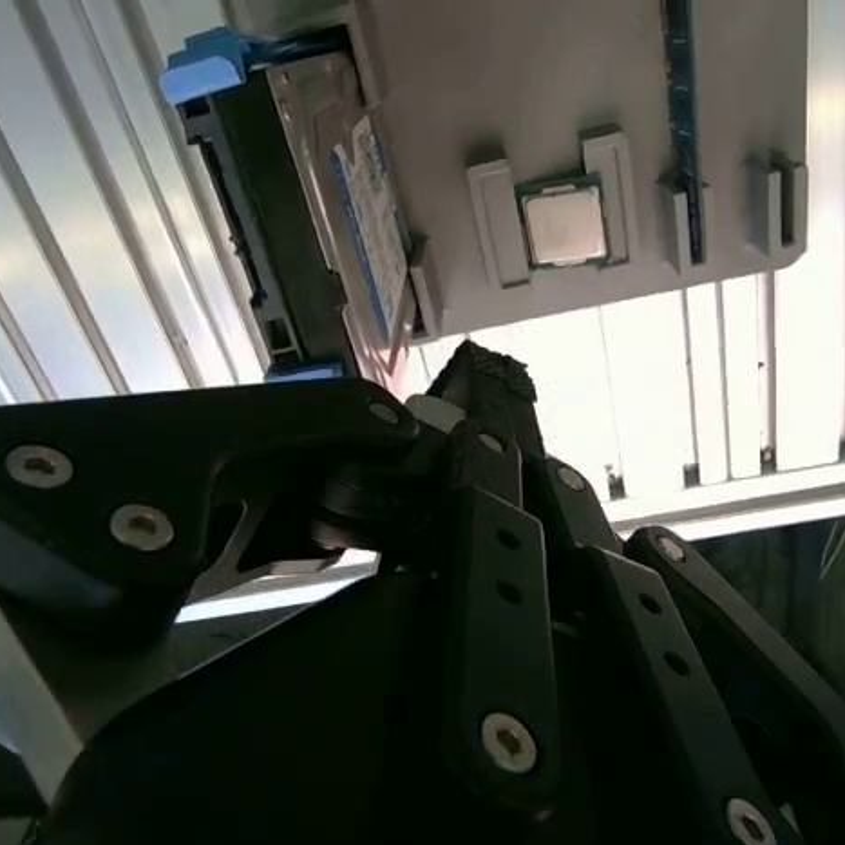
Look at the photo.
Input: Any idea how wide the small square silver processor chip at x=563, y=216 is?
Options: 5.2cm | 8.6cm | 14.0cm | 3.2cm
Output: 3.2cm
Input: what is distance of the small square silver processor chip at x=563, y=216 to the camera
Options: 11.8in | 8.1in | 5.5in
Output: 11.8in
